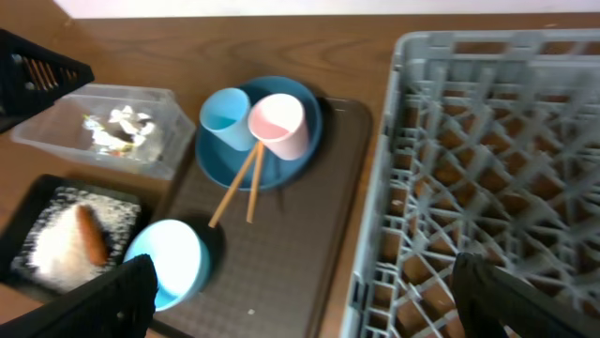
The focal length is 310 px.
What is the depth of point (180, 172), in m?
0.520
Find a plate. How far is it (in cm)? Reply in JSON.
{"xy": [219, 159], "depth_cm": 50.5}
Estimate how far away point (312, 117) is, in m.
0.467
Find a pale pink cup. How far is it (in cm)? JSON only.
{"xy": [277, 118], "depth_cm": 44.0}
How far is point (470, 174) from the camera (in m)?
0.387
